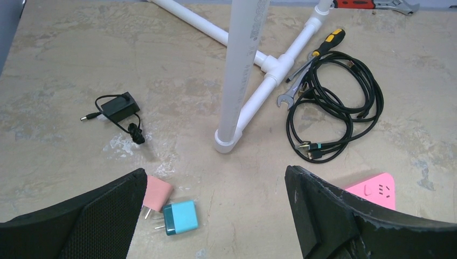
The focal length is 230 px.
(1) If I add a logo on one half, which half makes it overlap the pink triangular socket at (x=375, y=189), left or right?
1. left
2. right
Solution: 2. right
(2) To find the teal plug in the image after spotting the pink triangular socket, should I look right or left?
1. right
2. left
Solution: 2. left
